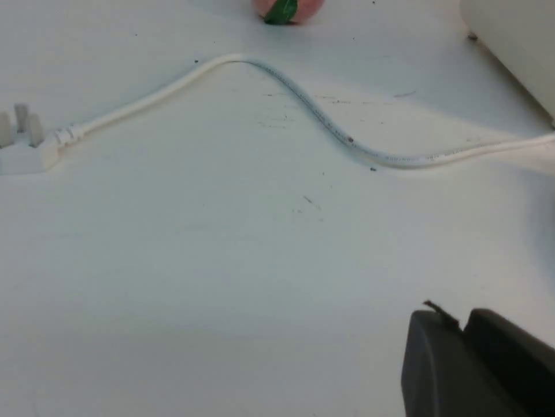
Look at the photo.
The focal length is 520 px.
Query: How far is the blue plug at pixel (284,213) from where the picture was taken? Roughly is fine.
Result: The camera can't see the blue plug from here.
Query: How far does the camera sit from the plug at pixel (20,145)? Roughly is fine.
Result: approximately 29 cm
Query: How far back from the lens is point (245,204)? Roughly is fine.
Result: approximately 31 cm
